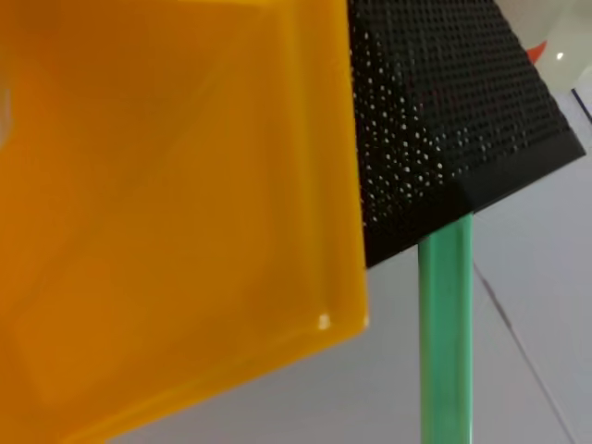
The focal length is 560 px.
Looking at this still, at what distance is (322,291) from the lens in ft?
0.394

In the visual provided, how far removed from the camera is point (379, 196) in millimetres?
143

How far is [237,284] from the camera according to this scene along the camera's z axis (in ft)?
0.448

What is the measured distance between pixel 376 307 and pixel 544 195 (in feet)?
1.030

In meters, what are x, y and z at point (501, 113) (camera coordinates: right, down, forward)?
(0.054, -0.030, 0.152)

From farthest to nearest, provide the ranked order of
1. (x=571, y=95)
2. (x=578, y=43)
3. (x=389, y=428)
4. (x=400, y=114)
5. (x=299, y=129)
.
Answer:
1. (x=571, y=95)
2. (x=389, y=428)
3. (x=578, y=43)
4. (x=400, y=114)
5. (x=299, y=129)

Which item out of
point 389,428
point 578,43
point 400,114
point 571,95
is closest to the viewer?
point 400,114

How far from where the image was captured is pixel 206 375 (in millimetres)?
154

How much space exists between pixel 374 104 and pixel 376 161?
1.4 centimetres

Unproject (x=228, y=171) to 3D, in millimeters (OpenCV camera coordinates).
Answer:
(-17, -12, 131)

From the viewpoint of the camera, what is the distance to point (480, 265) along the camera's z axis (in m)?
0.525

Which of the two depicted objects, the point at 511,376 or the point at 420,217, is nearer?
the point at 420,217

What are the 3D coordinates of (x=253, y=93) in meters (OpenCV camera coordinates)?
(-0.010, -0.028, 0.120)

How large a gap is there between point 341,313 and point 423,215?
0.035 m

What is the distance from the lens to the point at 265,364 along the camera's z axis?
0.139m

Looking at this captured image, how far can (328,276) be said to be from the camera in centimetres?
11.9

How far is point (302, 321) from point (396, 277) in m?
0.342

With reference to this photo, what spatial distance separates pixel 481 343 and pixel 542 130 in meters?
0.359

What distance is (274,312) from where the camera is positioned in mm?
130

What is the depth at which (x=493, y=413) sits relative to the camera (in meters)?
0.462

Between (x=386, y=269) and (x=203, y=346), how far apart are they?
1.041 ft

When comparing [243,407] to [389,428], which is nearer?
[243,407]

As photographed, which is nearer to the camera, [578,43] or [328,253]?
[328,253]
